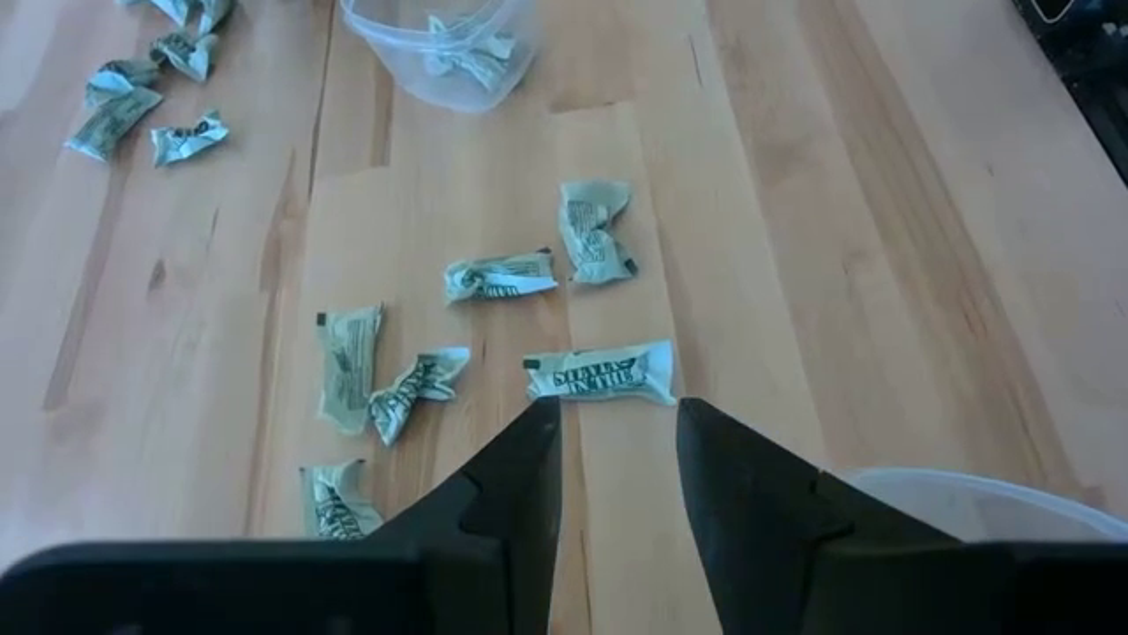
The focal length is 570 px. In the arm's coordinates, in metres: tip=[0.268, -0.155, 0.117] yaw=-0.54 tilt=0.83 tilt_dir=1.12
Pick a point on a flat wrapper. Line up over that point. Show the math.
Flat wrapper: pixel (601, 373)
Spot straight below the gripper: (628, 522)
Gap right in the picture ≈ -0.008 m
Gap up in the picture ≈ 0.055 m
Picture right, in the arm's axes = (cos(yaw), sin(yaw)) = (cos(-0.54), sin(-0.54)) = (0.858, -0.514)
Picture up, in the arm's axes = (-sin(yaw), cos(yaw)) = (0.514, 0.858)
Move = gap right × picture right + gap up × picture up = -0.008 × (0.858, -0.514) + 0.055 × (0.514, 0.858) = (0.021, 0.051) m
Target = tip + move = (0.268, -0.155) + (0.021, 0.051) = (0.289, -0.104) m
Length of the move = √(0.021² + 0.051²) = 0.055 m
Lined up before the move (within 0.02 m)? 0.055 ≥ 0.02, so no
